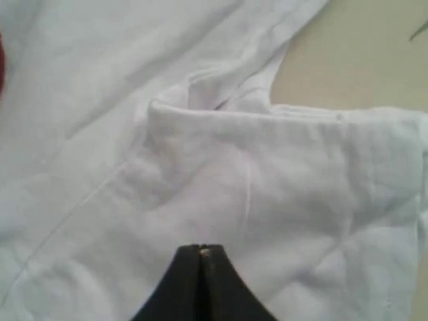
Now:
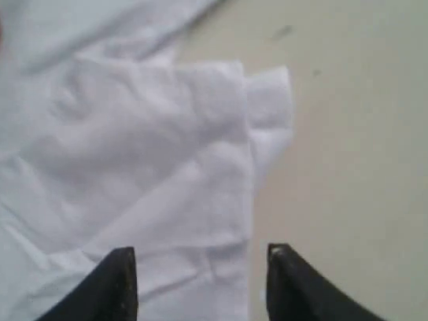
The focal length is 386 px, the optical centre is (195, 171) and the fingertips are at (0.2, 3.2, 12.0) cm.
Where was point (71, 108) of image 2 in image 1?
[152, 185]
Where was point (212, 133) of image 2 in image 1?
[370, 214]
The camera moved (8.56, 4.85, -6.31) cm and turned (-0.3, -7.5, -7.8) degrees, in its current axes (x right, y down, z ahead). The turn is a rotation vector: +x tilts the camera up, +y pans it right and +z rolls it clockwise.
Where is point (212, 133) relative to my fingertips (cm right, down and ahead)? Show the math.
Match in image 1: (370, 214)
Lens distortion: small
Without the rotation = (370, 214) rotated by (0.3, 7.5, 7.8) degrees = (427, 244)
Parallax in x = 427 - 212 = 215 px
Pixels from centre = 427 - 195 = 232 px
Depth = (focal length * move right - pixels from centre * move ahead) / parallax = (386 * 8.56 - 232 * (-6.31)) / 215 = (3304.16 - (-1463.92)) / 215 = 4768.08 / 215 = 22.2 cm
Right of the camera = (x - centre x) * depth / focal length = (212 - 195) * 22.2 / 386 = 1.0 cm
Down from the camera = (y - centre y) * depth / focal length = (133 - 171) * 22.2 / 386 = -2.2 cm
From the fingertips = (right, down, depth) - fingertips = (1.0, -2.2, 22.2) - (0.2, 3.2, 12.0) = (0.8, -5.4, 10.2) cm
If I closed now, would that point be between the fingertips? no
